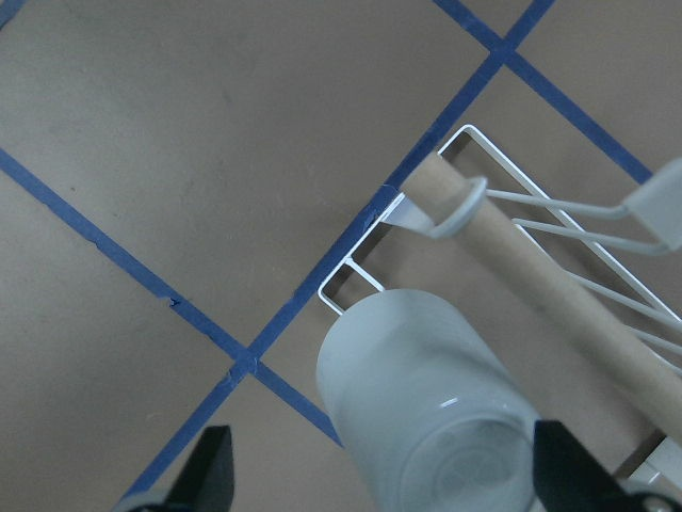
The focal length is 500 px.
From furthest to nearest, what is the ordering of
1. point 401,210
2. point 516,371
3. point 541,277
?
point 516,371 → point 401,210 → point 541,277

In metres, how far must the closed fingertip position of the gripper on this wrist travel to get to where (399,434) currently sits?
0.009

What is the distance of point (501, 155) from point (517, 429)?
18.3 cm

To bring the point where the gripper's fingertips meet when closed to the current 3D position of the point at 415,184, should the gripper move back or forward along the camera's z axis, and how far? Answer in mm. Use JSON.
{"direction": "back", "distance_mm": 34}

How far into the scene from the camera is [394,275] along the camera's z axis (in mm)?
300

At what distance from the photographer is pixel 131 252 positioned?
0.983 ft

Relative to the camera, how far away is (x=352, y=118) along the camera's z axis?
29.3cm

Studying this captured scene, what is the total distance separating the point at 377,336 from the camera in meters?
0.188

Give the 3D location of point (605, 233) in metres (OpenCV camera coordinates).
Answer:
(0.157, -0.014, 0.297)

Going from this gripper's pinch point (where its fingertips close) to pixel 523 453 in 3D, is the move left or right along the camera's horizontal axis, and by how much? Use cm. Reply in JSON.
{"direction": "right", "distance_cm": 4.4}

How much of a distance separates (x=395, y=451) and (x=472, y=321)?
165 millimetres

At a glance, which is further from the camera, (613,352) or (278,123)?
(278,123)

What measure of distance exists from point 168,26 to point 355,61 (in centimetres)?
11.1

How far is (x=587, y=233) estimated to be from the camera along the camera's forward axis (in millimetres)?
296

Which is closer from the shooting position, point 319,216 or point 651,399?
point 651,399

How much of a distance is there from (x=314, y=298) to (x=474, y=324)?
0.324 feet

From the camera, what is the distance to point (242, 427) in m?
0.309

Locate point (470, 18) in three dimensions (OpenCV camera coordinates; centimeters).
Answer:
(7.4, -13.8, 28.8)

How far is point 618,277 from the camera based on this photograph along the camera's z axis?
0.298 meters

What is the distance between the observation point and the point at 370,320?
0.199 m

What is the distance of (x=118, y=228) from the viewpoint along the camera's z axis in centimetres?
29.9

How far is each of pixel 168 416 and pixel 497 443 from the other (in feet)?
0.737

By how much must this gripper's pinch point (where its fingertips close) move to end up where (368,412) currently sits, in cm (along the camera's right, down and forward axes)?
(-0.3, -0.5, 0.9)

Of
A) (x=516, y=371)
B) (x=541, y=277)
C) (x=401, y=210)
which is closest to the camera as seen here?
(x=541, y=277)

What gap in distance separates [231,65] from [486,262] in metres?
0.224

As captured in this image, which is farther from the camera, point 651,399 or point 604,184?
point 604,184

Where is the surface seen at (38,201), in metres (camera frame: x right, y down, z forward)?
(-0.183, -0.033, 0.297)
